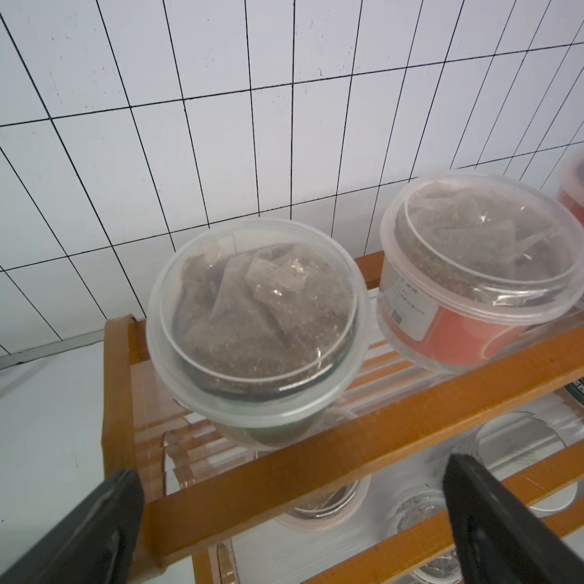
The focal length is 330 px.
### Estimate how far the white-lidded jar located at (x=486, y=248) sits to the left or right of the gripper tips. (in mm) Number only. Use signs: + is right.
+84

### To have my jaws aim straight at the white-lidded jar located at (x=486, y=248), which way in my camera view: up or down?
up

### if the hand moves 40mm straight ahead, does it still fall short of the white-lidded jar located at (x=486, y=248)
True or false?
True

